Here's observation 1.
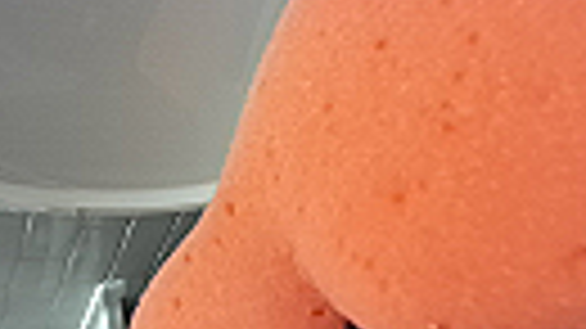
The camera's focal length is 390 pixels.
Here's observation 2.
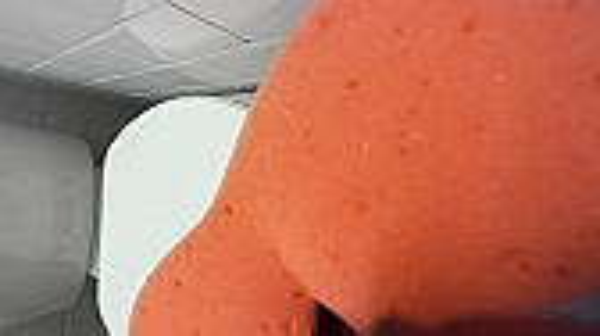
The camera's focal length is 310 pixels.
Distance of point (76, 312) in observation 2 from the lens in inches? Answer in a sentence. The camera's distance to point (76, 312) in observation 2 comes out to 29.2 in.
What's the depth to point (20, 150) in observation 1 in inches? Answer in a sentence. The photo places point (20, 150) in observation 1 at a depth of 11.0 in.
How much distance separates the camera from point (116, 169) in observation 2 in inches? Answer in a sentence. The photo places point (116, 169) in observation 2 at a depth of 19.6 in.
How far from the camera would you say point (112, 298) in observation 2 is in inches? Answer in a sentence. From where the picture was taken, point (112, 298) in observation 2 is about 18.2 in away.
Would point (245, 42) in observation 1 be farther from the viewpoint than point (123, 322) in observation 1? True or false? False.
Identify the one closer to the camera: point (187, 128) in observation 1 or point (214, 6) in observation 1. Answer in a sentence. Of point (214, 6) in observation 1 and point (187, 128) in observation 1, the one nearer the lens is point (214, 6) in observation 1.
